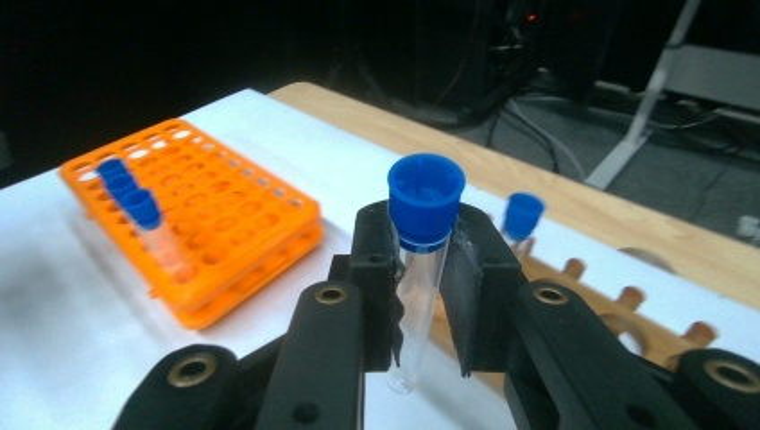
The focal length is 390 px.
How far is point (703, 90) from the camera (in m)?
1.289
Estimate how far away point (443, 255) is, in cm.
8.5
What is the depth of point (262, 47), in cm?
135.9
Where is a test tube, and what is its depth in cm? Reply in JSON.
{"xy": [425, 178], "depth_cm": 7.2}
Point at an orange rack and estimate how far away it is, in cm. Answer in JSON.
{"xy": [241, 219], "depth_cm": 29.4}
